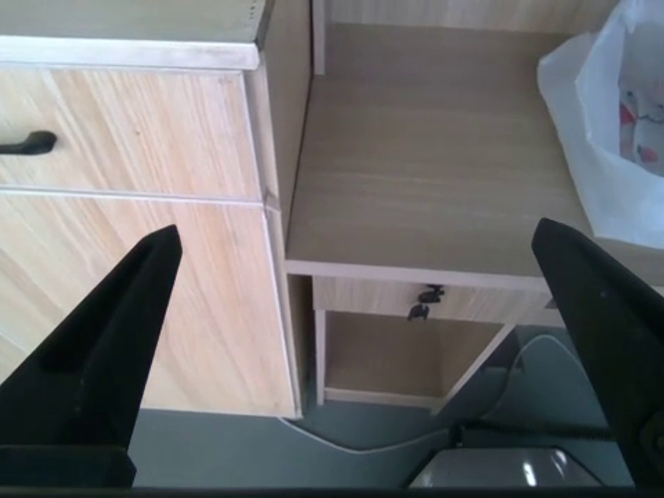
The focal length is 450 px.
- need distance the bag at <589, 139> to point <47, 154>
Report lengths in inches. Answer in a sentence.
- The bag at <589, 139> and point <47, 154> sit about 20.5 inches from each other.
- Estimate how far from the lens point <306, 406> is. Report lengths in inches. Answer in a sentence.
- In this image, the depth of point <306, 406> is roughly 41.7 inches.
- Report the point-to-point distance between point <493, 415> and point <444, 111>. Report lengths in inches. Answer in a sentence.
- The segment joining point <493, 415> and point <444, 111> has a length of 30.3 inches.
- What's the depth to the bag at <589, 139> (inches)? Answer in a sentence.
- The bag at <589, 139> is at a depth of 19.6 inches.
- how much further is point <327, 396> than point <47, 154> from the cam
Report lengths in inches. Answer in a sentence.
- The camera's distance to point <327, 396> is greater than its distance to point <47, 154> by 27.6 inches.
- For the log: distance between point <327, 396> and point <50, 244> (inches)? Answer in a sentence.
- A straight line from point <327, 396> to point <50, 244> would be 29.2 inches long.
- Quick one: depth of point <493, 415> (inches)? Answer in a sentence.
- The estimated depth of point <493, 415> from the camera is 43.1 inches.
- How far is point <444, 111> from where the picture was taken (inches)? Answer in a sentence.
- Along the camera's viewing axis, point <444, 111> is 25.4 inches out.
